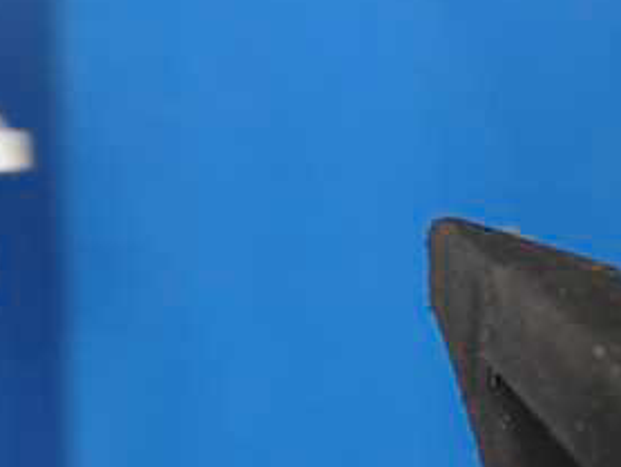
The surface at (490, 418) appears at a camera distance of 139 mm.
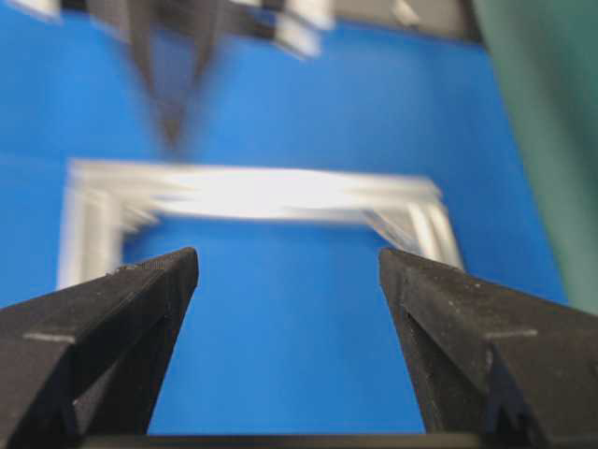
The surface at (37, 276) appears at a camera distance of 421 mm.
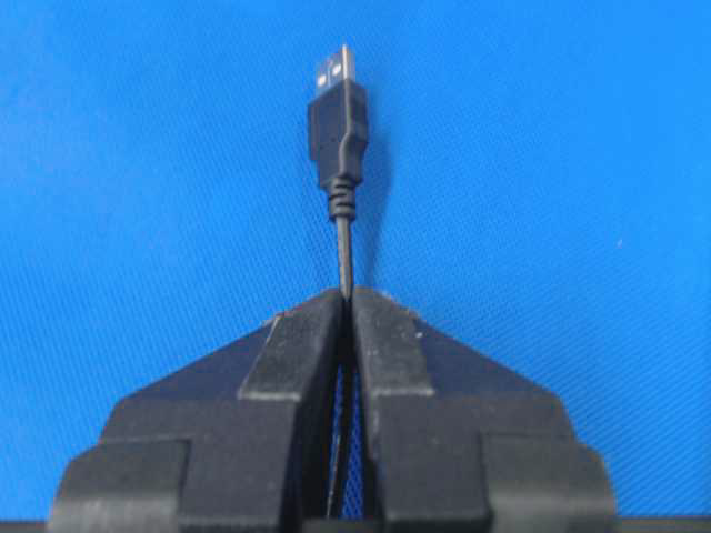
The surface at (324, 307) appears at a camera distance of 137 mm.
